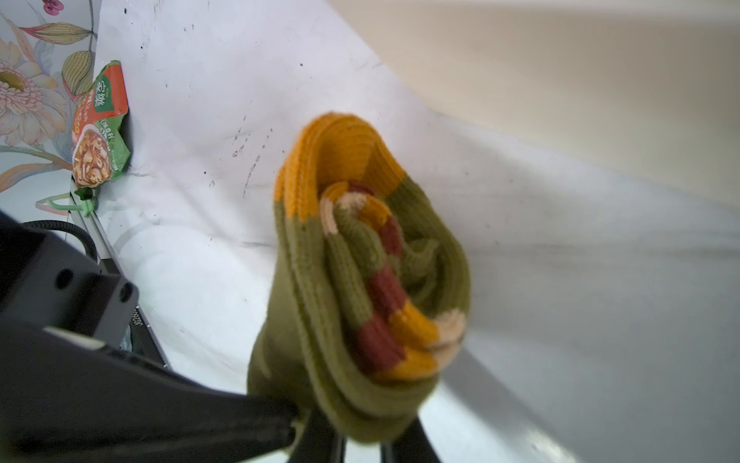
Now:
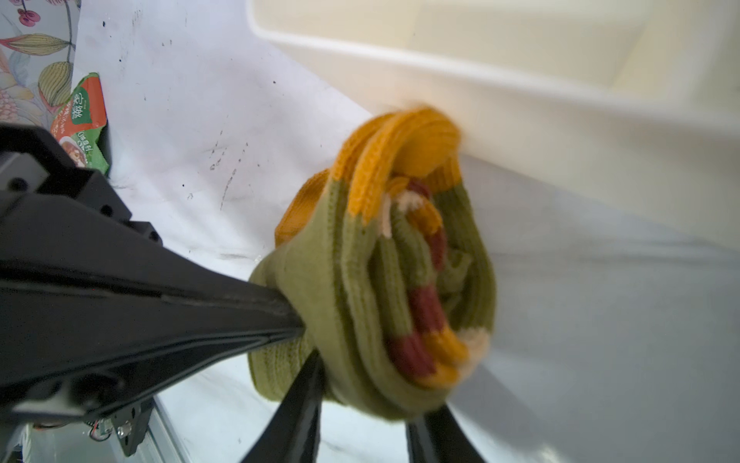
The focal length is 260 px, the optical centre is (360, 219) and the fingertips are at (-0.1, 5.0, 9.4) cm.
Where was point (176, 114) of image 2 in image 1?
[198, 101]
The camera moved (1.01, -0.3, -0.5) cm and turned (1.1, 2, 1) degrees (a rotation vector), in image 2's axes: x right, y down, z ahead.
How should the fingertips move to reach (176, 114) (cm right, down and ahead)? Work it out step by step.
In image 1: (198, 101)
Lens distortion: small
Corrected for the turn = (198, 101) rotated by (-1.1, -2, -1) degrees = (185, 107)
Shift in x = 185 − 176 = 9 px, too small to triangulate
Estimated depth ≈ 20.6 cm
Right of the camera ≈ -14.6 cm
Down from the camera ≈ -7.8 cm
From the fingertips = (right, down, depth) − fingertips = (-14.6, -7.8, 20.6) − (-0.1, 5.0, 9.4) = (-14.5, -12.8, 11.2) cm
Between the fingers? no
